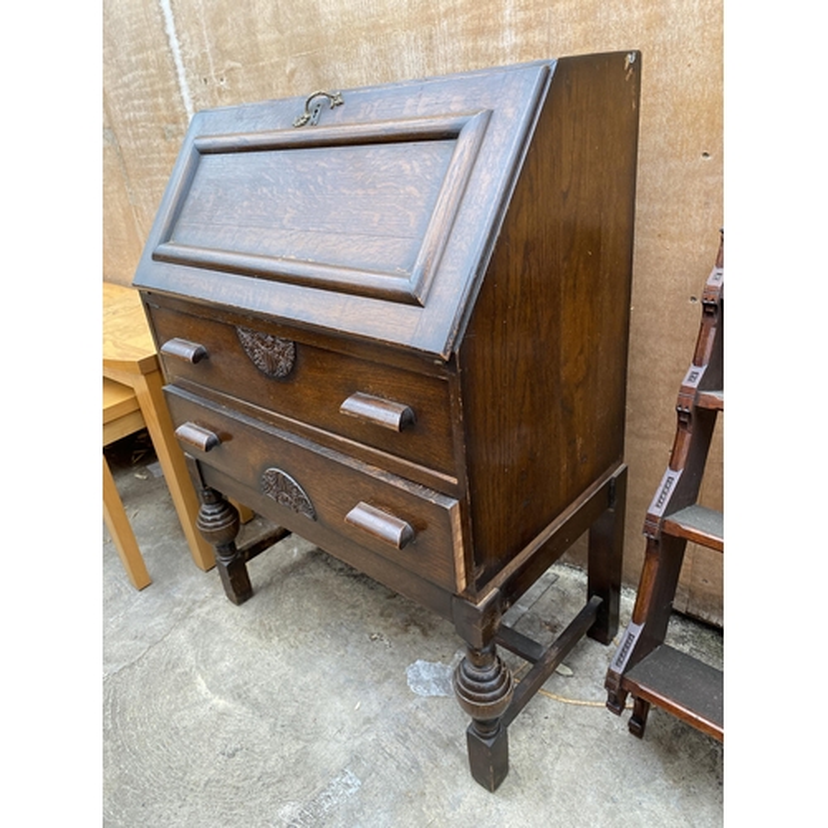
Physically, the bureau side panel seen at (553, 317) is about 0.78 m in length.
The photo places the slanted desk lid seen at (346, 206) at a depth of 1.34 m.
